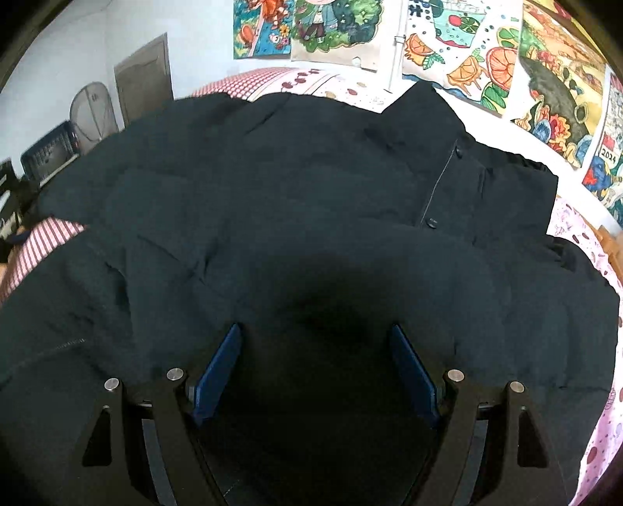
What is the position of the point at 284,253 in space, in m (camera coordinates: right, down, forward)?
(-0.017, -0.004, 0.133)

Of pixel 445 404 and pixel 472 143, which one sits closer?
pixel 445 404

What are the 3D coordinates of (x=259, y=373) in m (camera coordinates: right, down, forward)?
(-0.026, 0.054, 0.104)

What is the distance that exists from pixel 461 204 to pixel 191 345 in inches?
9.92

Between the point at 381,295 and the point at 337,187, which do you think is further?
the point at 337,187

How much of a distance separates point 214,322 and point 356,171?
0.173 m

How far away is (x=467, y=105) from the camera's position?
0.371m

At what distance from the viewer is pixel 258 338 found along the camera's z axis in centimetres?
11.4

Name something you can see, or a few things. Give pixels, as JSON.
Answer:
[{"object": "large black jacket", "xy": [312, 175]}, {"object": "door", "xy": [144, 78]}, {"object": "pink spotted sheet", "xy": [584, 241]}, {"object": "fan", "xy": [94, 113]}]

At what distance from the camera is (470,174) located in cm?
20.7

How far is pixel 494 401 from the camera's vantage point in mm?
54

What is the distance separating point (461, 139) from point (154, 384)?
33.2 centimetres

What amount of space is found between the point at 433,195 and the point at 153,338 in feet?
0.834

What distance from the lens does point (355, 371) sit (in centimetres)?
10.5

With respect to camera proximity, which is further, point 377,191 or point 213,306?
point 377,191

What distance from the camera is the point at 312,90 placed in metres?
0.293

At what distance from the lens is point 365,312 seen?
0.399ft

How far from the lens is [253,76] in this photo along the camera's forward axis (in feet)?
0.980
